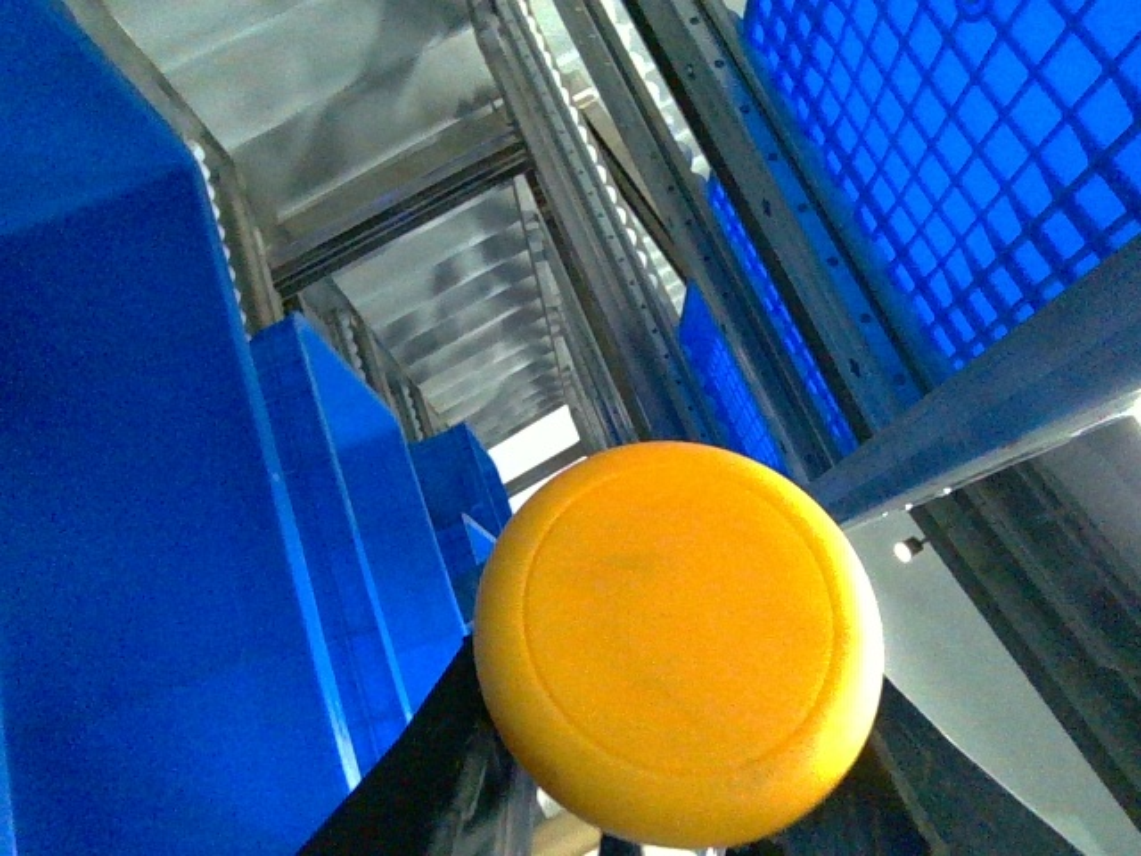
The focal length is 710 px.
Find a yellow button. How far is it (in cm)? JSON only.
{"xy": [680, 637], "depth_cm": 6.5}
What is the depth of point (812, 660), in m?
0.064
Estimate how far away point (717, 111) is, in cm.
45.4
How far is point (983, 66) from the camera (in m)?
0.266
